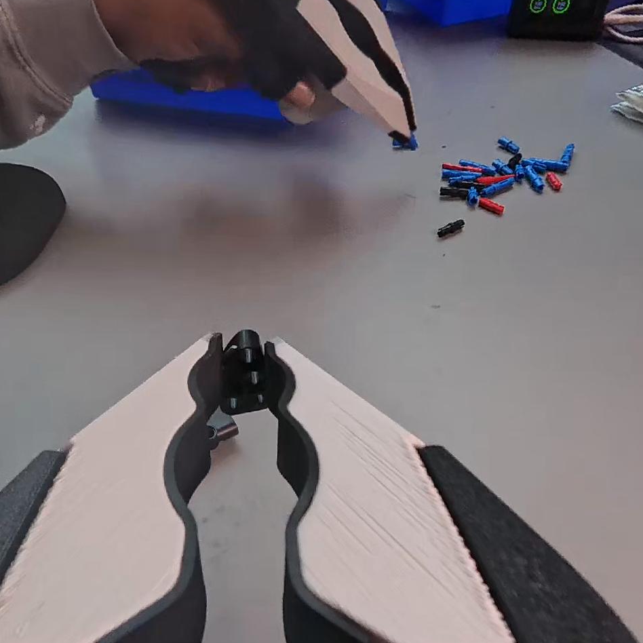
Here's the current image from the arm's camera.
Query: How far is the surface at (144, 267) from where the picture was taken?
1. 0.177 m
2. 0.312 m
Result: 2. 0.312 m
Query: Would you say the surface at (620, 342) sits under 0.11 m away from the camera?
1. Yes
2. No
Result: 2. No
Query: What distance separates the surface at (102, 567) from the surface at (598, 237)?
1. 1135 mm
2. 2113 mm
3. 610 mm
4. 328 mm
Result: 4. 328 mm
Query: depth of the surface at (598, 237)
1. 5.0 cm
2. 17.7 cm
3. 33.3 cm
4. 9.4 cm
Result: 3. 33.3 cm
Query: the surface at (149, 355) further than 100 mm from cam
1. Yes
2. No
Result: 1. Yes
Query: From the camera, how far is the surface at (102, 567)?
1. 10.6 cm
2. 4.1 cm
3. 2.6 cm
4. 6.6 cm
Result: 4. 6.6 cm
